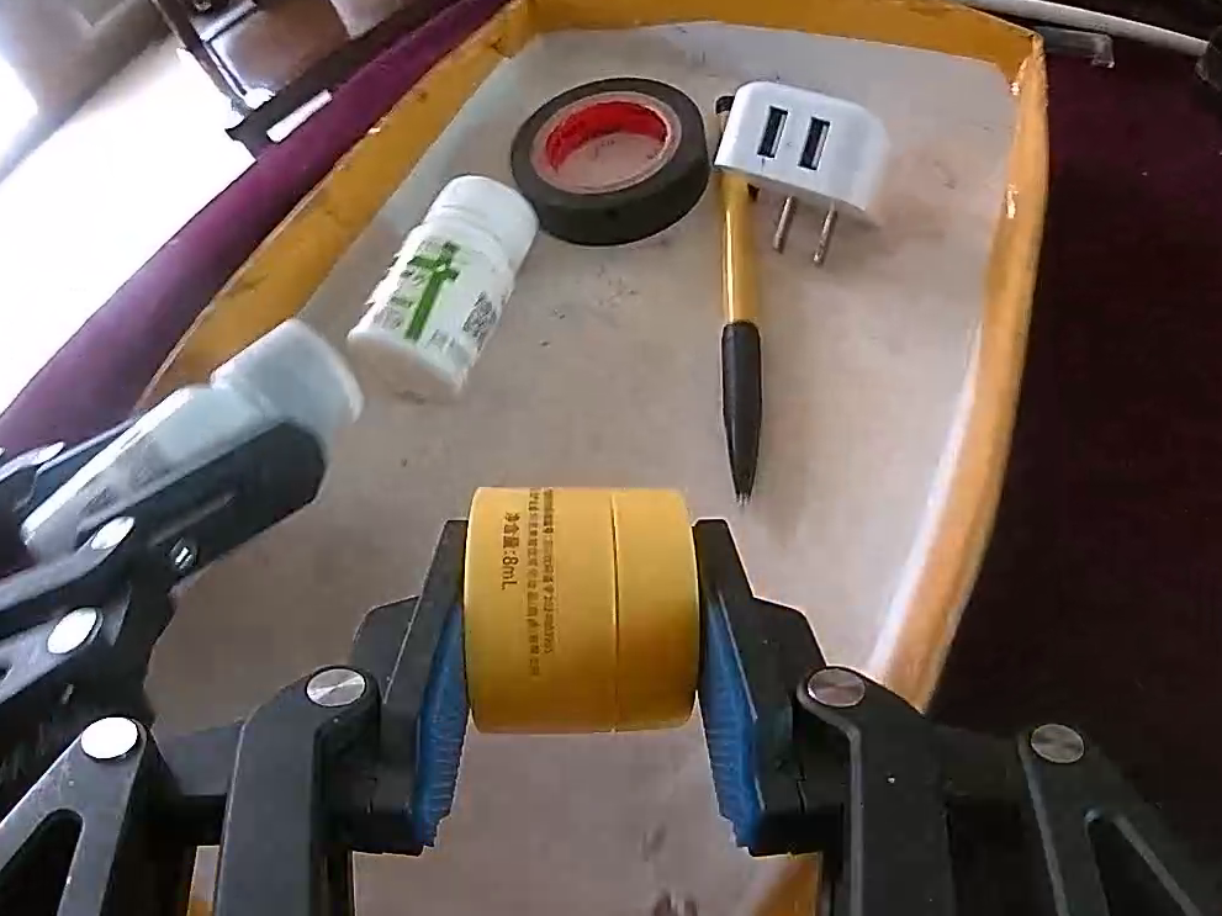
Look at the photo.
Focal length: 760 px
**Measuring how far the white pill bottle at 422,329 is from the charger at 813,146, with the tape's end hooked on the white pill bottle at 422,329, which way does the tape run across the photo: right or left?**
right

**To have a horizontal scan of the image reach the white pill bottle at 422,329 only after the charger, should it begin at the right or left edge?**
right

